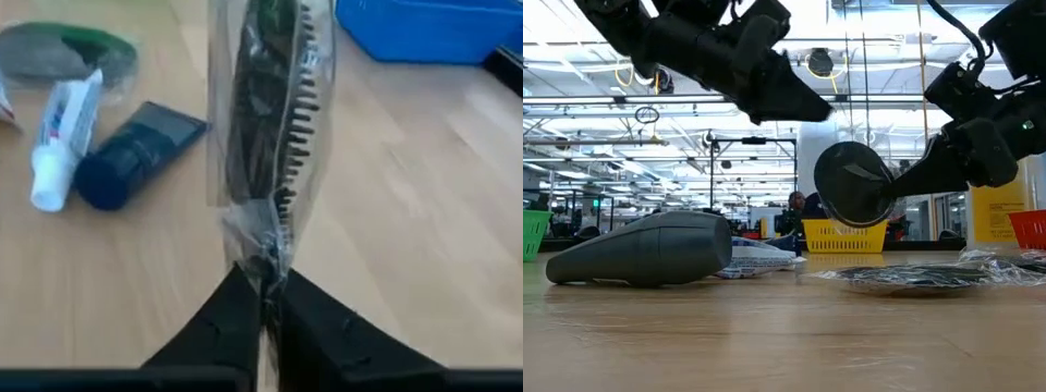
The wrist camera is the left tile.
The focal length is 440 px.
the dark tube located at <135, 154> physical width (centimetres): 3.0
distance camera to the dark tube located at <135, 154> (centimetres): 21.7
